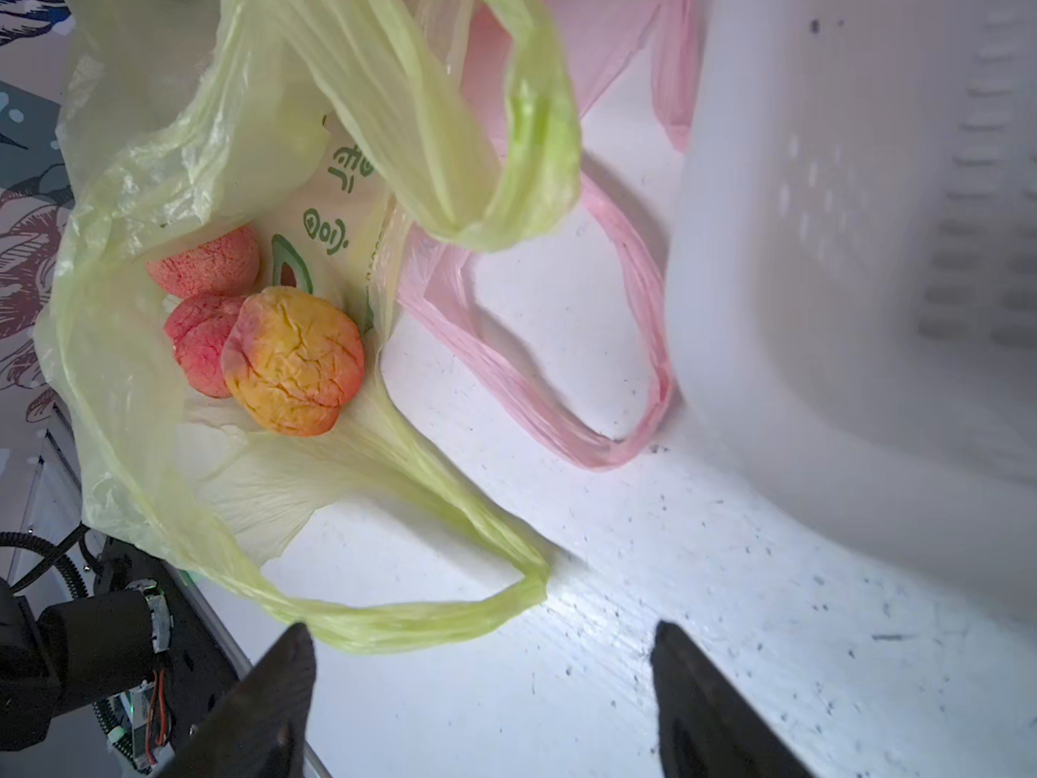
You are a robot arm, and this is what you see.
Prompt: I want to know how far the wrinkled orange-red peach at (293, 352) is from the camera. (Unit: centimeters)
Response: The camera is 23.5 centimeters from the wrinkled orange-red peach at (293, 352).

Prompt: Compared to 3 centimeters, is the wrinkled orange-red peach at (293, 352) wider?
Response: Yes

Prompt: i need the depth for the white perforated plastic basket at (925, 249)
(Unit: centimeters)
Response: Its depth is about 14.9 centimeters.

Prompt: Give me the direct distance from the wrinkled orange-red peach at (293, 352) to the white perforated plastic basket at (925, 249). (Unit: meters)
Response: About 0.241 meters, straight-line.

